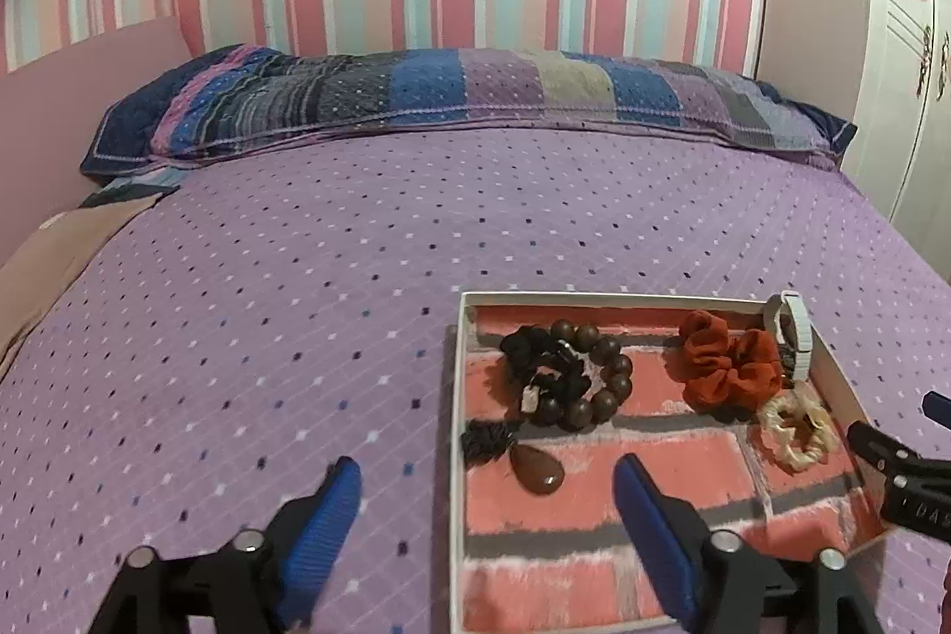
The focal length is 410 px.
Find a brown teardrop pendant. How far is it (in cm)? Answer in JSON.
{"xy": [537, 470], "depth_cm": 23.6}
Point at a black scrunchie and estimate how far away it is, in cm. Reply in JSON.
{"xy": [550, 370], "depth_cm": 27.6}
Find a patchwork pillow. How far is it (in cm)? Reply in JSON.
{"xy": [456, 91], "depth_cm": 73.6}
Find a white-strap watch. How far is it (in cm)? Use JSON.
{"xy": [796, 334], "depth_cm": 27.4}
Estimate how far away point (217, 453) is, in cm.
24.7
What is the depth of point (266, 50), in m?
1.001
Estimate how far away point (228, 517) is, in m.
0.213
